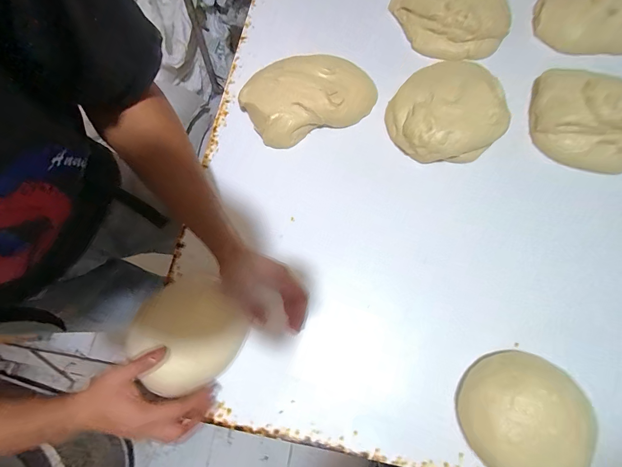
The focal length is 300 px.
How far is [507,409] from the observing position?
1.233ft

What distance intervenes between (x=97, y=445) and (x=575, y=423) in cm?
127.8

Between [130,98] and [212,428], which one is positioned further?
[212,428]

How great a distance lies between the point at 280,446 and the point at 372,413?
2.970 feet

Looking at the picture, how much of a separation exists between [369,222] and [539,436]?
425 millimetres

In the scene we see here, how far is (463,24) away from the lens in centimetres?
57.1

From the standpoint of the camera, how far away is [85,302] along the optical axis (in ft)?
1.759

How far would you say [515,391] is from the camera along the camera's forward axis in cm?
38.1

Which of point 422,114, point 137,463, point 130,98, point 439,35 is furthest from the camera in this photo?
point 137,463

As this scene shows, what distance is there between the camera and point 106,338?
1.295m

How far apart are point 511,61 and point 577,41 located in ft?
0.376

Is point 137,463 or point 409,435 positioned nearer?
point 409,435

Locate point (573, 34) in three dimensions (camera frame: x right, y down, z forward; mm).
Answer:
(520, -395, 590)

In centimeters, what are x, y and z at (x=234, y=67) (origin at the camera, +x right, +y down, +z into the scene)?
(-16.3, -35.7, 63.8)

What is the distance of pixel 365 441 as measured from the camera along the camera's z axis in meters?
0.428

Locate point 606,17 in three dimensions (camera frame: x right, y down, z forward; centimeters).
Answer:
(54.9, -40.1, 55.3)

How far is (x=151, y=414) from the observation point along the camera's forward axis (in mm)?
376

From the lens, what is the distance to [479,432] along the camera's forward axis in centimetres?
38.7

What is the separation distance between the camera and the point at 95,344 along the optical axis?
4.173 feet

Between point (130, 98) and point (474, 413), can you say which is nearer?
point (130, 98)

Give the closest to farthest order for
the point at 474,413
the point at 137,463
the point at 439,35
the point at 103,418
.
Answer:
the point at 103,418
the point at 474,413
the point at 439,35
the point at 137,463

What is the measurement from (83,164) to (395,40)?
0.673 metres
